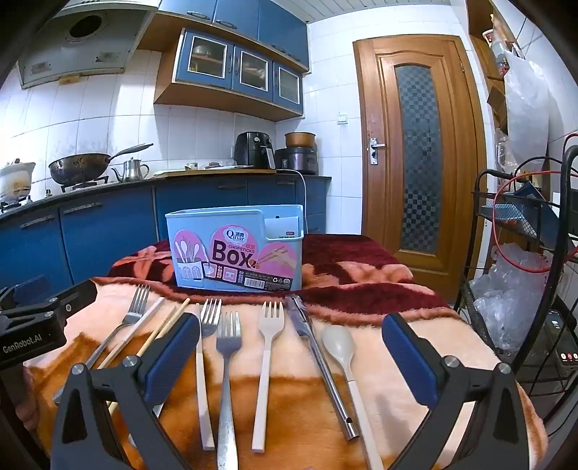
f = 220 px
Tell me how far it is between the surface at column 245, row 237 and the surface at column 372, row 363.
Approx. 197 mm.

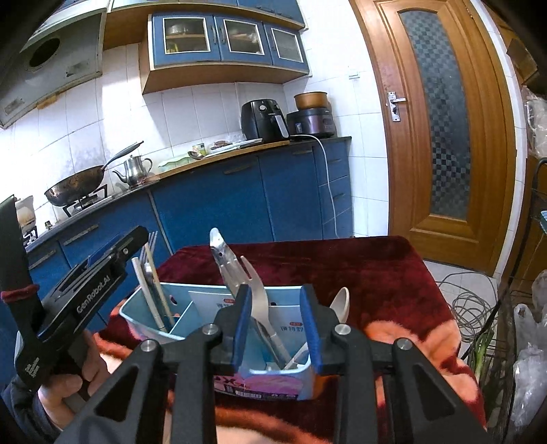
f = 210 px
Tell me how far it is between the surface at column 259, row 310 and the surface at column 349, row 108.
Approx. 1422 mm.

